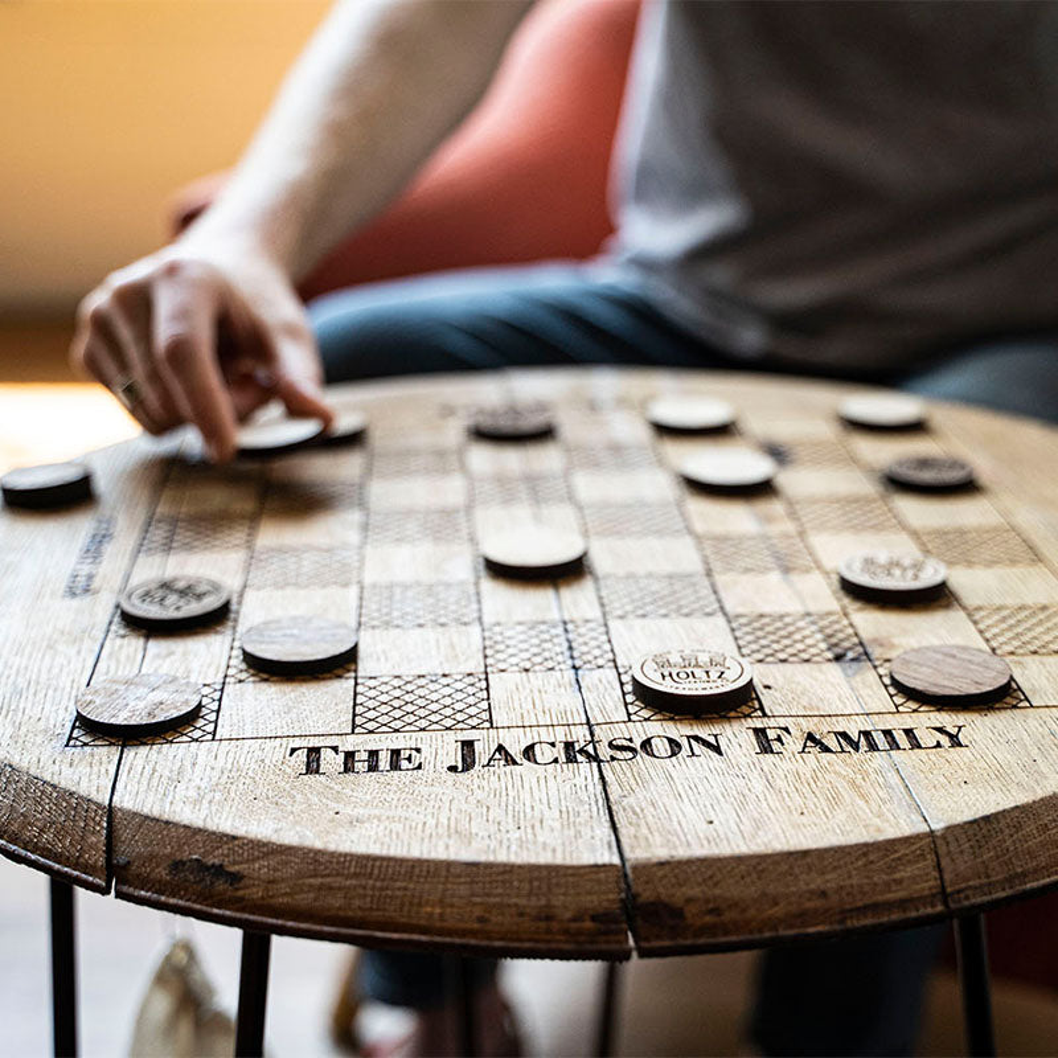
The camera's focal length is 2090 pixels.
1. Let me know the length of the wooden checker piece at (139, 705). Answer in mm.
The length of the wooden checker piece at (139, 705) is about 43 mm.
2. Can you tell how far the wooden checker piece at (139, 705) is from the camera, in mm?
The z-distance from the camera to the wooden checker piece at (139, 705) is 719 mm.
